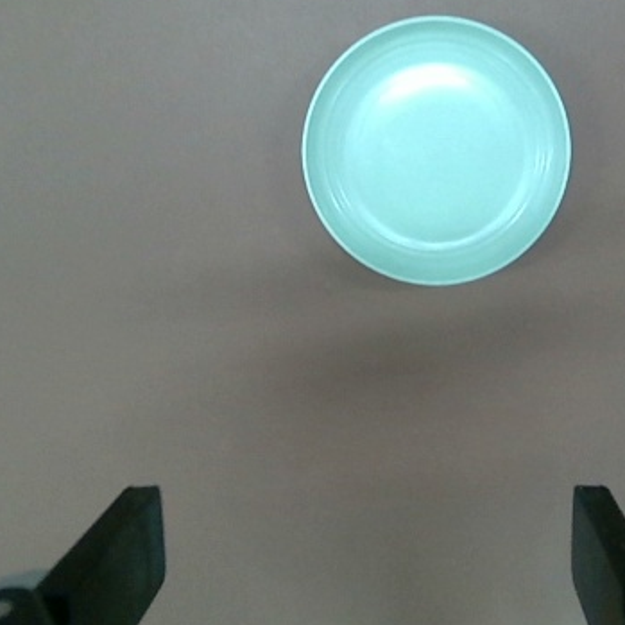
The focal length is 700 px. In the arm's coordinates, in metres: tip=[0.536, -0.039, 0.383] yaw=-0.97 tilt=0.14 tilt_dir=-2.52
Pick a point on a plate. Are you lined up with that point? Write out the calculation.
Plate: at (437, 136)
Going straight down, the gripper lands at: (398, 209)
Error right in the image ≈ 0.031 m
Error up in the image ≈ 0.054 m
Image right, in the arm's axes = (cos(yaw), sin(yaw)) = (cos(-0.97), sin(-0.97)) = (0.565, -0.825)
Image up, in the arm's axes = (-sin(yaw), cos(yaw)) = (0.825, 0.565)
Move = error right * image right + error up * image up = 0.031 * (0.565, -0.825) + 0.054 * (0.825, 0.565) = (0.062, 0.005) m
New position = tip + move = (0.536, -0.039) + (0.062, 0.005) = (0.598, -0.034) m
Length of the move = sqrt(0.062^2 + 0.005^2) = 0.062 m
Lined up (within 0.02 m)? 0.062 >= 0.02, so no
